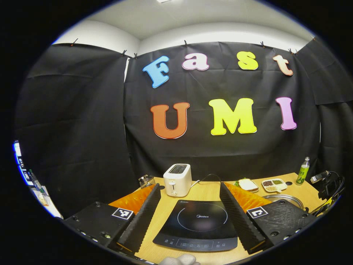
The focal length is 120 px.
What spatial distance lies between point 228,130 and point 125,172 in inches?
34.70

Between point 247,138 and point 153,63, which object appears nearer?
point 247,138

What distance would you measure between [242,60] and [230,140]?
750 mm

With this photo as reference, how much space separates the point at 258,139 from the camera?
26.26 inches

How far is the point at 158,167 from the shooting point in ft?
2.923

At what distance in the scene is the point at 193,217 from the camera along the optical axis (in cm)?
33.1

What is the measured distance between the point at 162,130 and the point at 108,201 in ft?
2.627

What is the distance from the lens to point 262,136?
0.658m

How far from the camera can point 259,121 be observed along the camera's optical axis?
2.217 ft

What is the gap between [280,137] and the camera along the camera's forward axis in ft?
1.984

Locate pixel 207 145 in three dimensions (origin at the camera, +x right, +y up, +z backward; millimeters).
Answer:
(215, -102, -782)

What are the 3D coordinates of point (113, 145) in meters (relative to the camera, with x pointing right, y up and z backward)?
(-0.485, -0.106, -0.809)

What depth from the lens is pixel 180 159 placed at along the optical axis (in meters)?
0.835

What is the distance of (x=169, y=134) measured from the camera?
33.58 inches

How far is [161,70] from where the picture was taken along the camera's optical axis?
0.853 m

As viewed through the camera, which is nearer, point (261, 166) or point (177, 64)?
point (261, 166)

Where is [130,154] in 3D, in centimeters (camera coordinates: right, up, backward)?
(-40.0, -21.1, -93.9)

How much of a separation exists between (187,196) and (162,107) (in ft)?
2.295

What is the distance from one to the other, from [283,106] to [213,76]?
23.74 inches

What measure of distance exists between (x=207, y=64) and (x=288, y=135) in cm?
88.8
